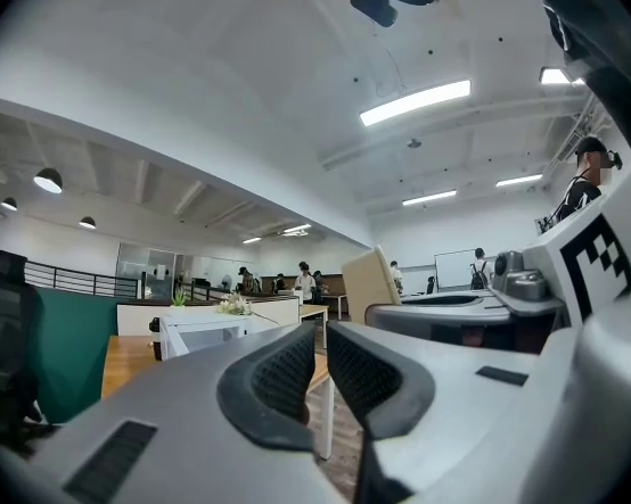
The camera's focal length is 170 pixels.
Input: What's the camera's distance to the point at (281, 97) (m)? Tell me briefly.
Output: About 1.83 m.
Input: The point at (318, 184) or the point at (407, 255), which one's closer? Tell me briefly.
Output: The point at (318, 184) is in front.
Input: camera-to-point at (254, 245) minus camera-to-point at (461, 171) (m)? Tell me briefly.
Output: Roughly 3.38 m farther from the camera.
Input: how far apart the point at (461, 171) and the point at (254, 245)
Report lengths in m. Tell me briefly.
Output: Estimated: 6.64 m.
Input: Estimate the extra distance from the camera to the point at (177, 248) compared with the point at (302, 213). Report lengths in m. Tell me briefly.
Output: Roughly 2.30 m farther from the camera.
